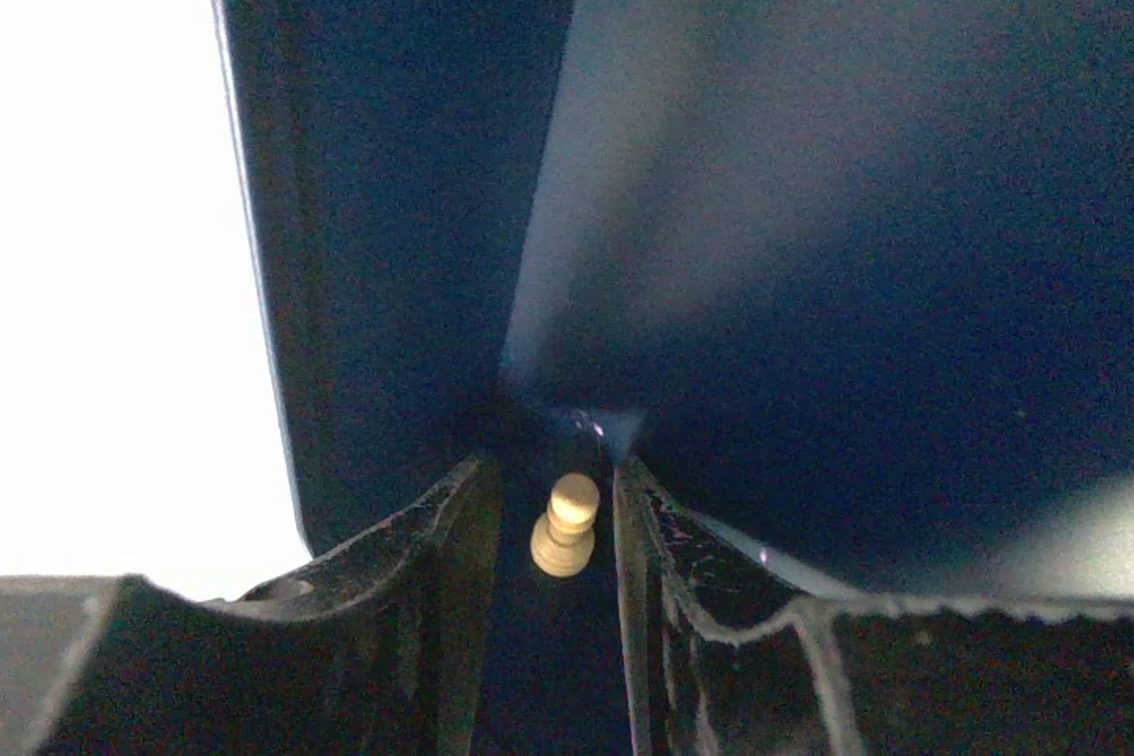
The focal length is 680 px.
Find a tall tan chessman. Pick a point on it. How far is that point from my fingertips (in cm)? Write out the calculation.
Where the fingertips would meet: pixel (557, 462), depth ~ 14.9 cm
Tall tan chessman: pixel (561, 534), depth ~ 15.4 cm
Ahead = object depth - fingertip depth = 15.4 - 14.9 = 0.5 cm
Right of the fingertips ~ 0.1 cm
Down from the fingertips ~ 1.7 cm
Straight-line distance = sqrt(ahead**2 + right**2 + down**2) = sqrt(0.5**2 + 0.1**2 + 1.7**2) = 1.8 cm
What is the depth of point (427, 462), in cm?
15.1
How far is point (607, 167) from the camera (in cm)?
11.7
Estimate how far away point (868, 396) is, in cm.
10.3
